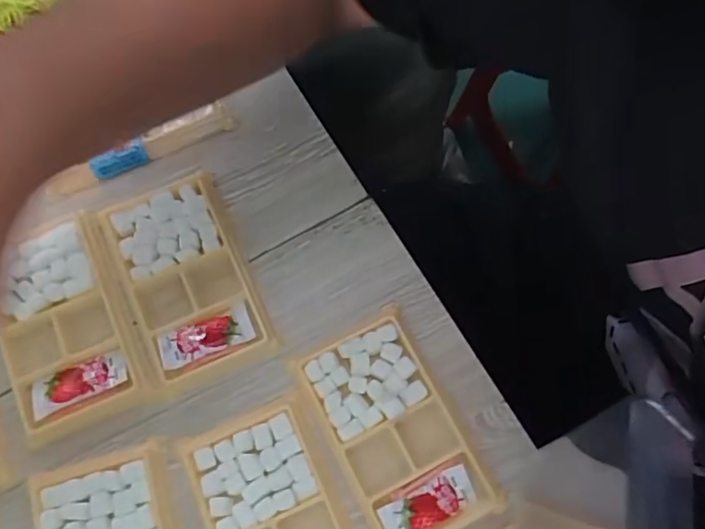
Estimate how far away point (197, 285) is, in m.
0.359
